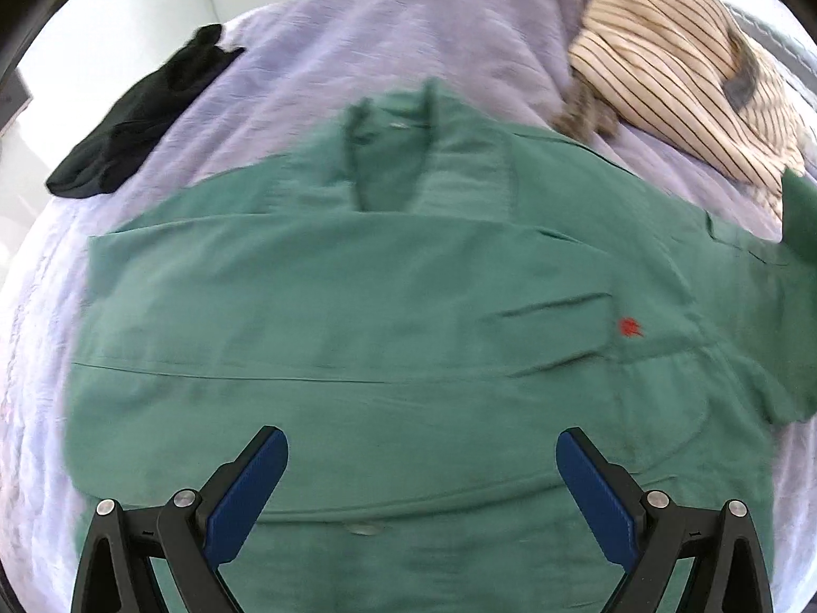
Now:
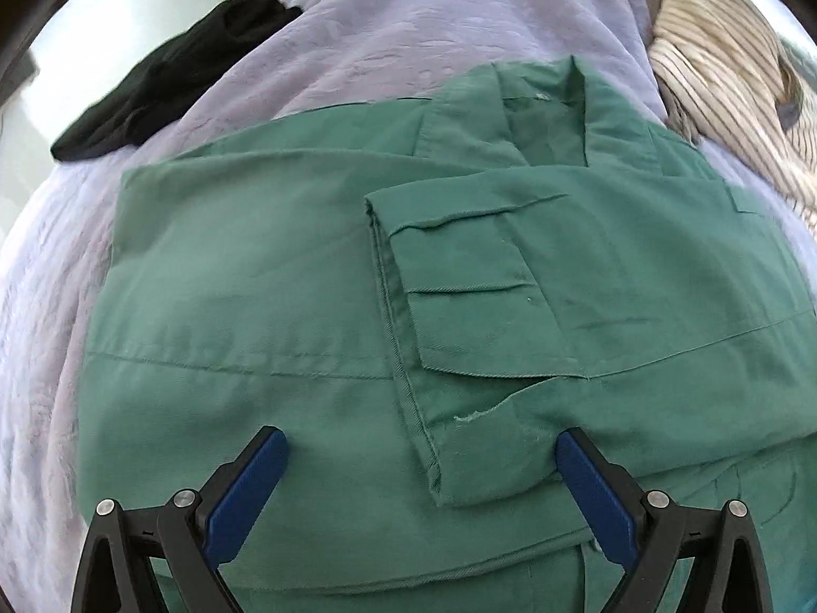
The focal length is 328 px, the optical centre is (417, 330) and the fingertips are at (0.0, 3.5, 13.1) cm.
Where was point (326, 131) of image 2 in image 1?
[209, 200]
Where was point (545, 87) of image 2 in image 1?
[405, 113]
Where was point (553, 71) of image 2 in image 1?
[412, 97]
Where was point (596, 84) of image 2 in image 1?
[447, 102]
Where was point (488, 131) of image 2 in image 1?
[327, 176]
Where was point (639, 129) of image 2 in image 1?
[491, 138]
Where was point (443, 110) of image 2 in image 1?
[291, 165]
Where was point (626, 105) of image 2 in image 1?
[478, 116]
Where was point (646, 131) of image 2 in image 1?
[499, 139]
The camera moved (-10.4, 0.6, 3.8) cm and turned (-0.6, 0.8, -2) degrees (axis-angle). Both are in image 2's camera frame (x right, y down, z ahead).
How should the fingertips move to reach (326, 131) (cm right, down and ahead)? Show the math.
Same point in image 1: (209, 200)
Lens distortion: too large to triangulate
Estimated depth ≈ 15.8 cm
Right of the camera ≈ -5.3 cm
Down from the camera ≈ -11.5 cm
From the fingertips = (right, down, depth) - fingertips = (-5.3, -11.5, 15.8) - (0.0, 3.5, 13.1) = (-5.3, -15.0, 2.7) cm
Between the fingers? no
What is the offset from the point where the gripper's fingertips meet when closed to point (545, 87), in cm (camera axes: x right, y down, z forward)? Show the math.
Same point in image 1: (405, 113)
Lens distortion: too large to triangulate
Estimated depth ≈ 17.8 cm
Right of the camera ≈ 9.5 cm
Down from the camera ≈ -18.0 cm
From the fingertips = (right, down, depth) - fingertips = (9.5, -18.0, 17.8) - (0.0, 3.5, 13.1) = (9.5, -21.5, 4.7) cm
Between the fingers? no
